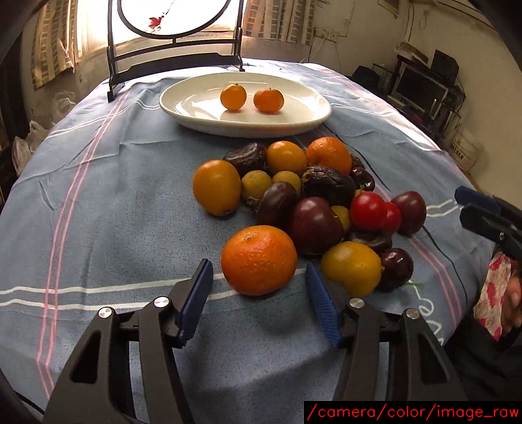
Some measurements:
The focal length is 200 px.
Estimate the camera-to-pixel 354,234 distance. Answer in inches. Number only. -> 5.1
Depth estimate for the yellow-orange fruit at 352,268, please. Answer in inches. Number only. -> 3.8
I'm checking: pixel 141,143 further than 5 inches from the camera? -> Yep.
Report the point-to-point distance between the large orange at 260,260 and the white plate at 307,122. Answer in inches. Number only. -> 6.6
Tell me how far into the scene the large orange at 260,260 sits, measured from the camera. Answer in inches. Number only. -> 3.9
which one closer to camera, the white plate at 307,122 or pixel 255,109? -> white plate at 307,122
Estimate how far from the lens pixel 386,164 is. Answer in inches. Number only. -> 9.1
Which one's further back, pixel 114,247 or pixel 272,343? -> pixel 114,247
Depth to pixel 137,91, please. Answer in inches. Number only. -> 12.9
